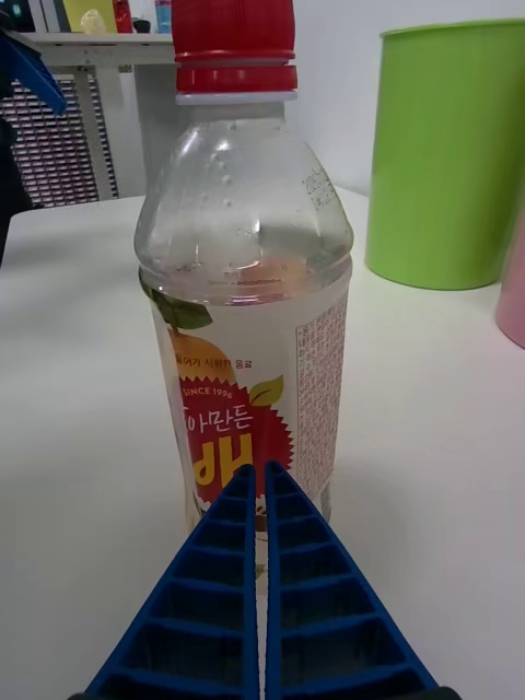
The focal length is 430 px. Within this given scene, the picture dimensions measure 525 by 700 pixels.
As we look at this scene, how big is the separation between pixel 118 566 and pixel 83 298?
319 mm

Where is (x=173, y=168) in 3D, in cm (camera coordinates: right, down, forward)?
(-2.2, -4.9, 11.3)

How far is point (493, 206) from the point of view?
39.5 cm

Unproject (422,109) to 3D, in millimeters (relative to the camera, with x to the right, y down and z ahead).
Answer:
(143, -212, 370)

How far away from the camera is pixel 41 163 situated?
2.492 metres

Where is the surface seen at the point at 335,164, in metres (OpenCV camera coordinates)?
(0.154, -0.378, 0.858)

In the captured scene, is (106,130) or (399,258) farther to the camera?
(106,130)

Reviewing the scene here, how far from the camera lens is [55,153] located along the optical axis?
8.149 ft

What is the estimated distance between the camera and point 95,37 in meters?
1.222

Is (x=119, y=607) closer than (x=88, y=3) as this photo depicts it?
Yes

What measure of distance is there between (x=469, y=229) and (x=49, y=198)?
276.1 centimetres

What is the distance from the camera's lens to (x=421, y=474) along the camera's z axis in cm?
23.7

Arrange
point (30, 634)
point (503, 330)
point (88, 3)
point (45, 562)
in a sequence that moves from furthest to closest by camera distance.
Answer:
1. point (88, 3)
2. point (503, 330)
3. point (45, 562)
4. point (30, 634)

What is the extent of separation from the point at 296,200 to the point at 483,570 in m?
0.182

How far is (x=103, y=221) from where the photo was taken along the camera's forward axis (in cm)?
69.7

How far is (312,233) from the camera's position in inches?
4.41

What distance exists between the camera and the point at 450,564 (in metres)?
0.193

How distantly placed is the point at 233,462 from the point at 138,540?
98 mm

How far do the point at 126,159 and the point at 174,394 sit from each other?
5.175ft

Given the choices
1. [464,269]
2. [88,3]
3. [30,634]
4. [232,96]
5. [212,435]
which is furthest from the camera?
[88,3]

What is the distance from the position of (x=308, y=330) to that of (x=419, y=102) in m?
0.348

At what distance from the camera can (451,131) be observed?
366mm

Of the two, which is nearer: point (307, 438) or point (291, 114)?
point (307, 438)
